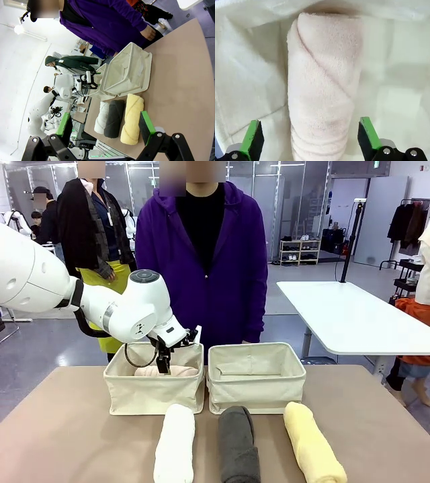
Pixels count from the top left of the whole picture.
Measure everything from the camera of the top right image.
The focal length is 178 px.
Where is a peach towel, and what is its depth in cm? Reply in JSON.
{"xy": [322, 87], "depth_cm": 15.7}
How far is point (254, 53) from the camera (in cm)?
18.6
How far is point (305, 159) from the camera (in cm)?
20.5
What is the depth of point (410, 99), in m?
0.20
